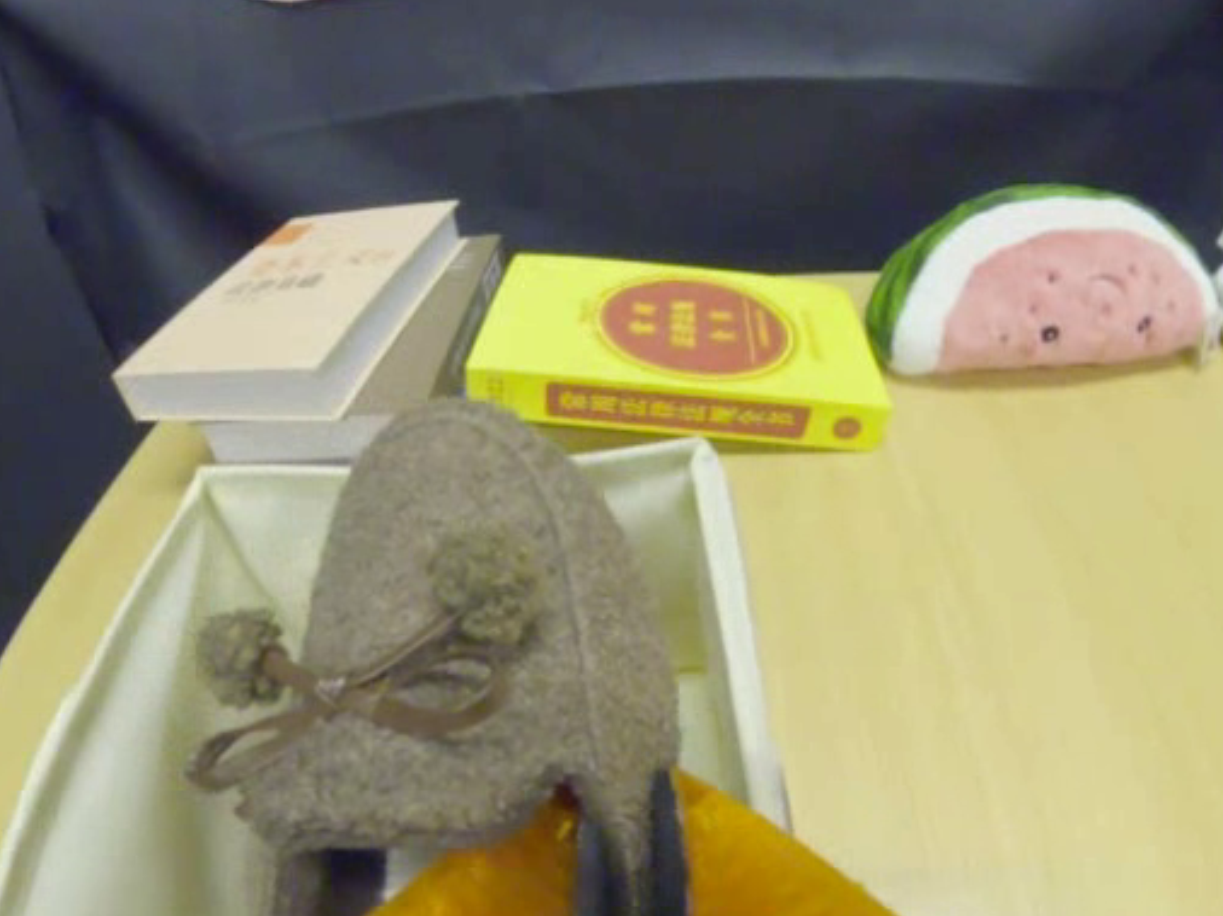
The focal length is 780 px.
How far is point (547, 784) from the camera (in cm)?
12.2
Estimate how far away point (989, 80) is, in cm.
70.8
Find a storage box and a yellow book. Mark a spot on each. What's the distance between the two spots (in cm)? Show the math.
Storage box: pixel (129, 861), depth ≈ 16.3 cm
Yellow book: pixel (646, 346), depth ≈ 49.5 cm
Offset in the image plane ≈ 27.1 cm
Depth offset = 49.5 - 16.3 = 33.2 cm
Total distance = sqrt(offset in the image plane^2 + depth offset^2) = sqrt(27.1^2 + 33.2^2) = 42.9 cm
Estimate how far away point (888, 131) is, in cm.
74.5
